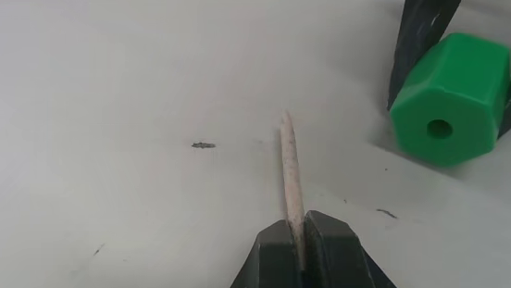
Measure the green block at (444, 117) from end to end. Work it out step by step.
Physical span ≈ 4.0 cm
Edges: (431, 163), (470, 35)
Apparent span = sqrt((470 - 431)^2 + (163 - 35)^2) = 134 px
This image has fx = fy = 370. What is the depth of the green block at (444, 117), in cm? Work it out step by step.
Distance from the camera = focal length * physical span / apparent span = 370 * 4.0 / 134 = 11.0 cm
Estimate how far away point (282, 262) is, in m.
0.07
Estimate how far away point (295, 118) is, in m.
0.13
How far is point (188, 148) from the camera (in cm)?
11.7
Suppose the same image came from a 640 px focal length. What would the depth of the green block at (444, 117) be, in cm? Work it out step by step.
Distance from the camera = focal length * physical span / apparent span = 640 * 4.0 / 134 = 19.1 cm
